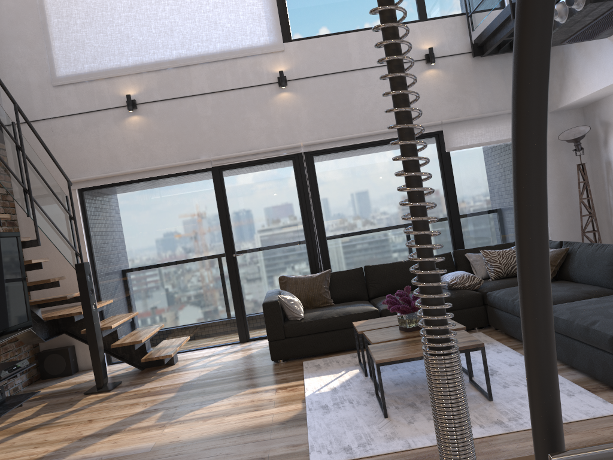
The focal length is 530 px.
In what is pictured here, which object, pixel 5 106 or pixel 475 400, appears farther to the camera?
pixel 5 106

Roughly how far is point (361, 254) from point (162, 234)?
231 cm

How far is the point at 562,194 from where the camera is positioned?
613cm

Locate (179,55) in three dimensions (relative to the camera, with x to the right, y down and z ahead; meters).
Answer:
(-1.43, -2.06, 5.99)

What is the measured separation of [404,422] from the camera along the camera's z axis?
3.03 metres

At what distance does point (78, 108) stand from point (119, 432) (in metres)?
3.84

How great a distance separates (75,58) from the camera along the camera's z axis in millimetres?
5961

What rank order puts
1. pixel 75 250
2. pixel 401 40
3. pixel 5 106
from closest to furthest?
1. pixel 401 40
2. pixel 75 250
3. pixel 5 106

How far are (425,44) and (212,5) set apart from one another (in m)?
2.46

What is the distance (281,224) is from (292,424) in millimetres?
3136

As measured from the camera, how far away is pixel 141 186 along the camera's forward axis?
608 centimetres

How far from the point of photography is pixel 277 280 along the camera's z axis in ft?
20.2

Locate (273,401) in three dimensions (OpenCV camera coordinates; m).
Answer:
(-0.24, 1.17, 3.81)

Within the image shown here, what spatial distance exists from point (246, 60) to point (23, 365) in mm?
3952

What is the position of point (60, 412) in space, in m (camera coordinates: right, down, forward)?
(-2.04, 1.45, 4.41)

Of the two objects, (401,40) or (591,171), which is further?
(591,171)

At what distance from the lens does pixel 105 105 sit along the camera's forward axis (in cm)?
599

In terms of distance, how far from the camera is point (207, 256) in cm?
611

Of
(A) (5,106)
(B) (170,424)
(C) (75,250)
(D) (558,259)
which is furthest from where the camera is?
(A) (5,106)

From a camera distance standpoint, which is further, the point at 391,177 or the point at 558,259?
the point at 391,177

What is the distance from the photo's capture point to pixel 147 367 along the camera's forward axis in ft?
18.4

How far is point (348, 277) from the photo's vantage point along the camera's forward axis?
5600mm

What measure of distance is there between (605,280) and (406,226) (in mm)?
2422
